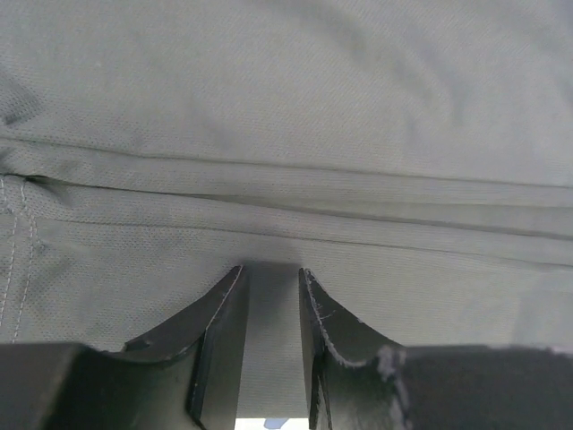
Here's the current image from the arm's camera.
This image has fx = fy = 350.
The depth of the surface at (x=407, y=95) is 15.3 centimetres.
The actual distance between the surface at (x=380, y=205) and the surface at (x=132, y=19) is close to 12.7 centimetres.
From where the picture was taken, the surface at (x=132, y=19) is about 13.1 centimetres away.
The surface at (x=78, y=321) lies at a distance from the surface at (x=407, y=95) of about 17.5 centimetres.
